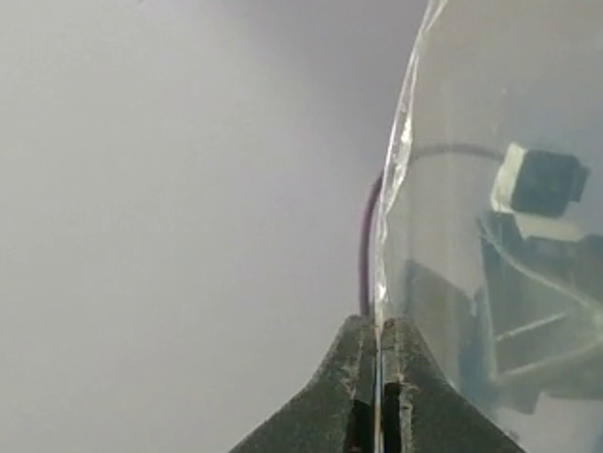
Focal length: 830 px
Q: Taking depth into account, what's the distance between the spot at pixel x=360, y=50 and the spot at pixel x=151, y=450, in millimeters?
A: 469 mm
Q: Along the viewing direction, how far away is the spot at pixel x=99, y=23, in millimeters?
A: 874 mm
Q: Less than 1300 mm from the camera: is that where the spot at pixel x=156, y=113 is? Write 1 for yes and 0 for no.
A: 1
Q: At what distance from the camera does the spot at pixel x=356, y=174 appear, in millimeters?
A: 878 mm
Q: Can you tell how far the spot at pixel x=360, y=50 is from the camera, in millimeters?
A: 877 mm
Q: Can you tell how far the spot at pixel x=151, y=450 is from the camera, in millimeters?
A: 865 mm
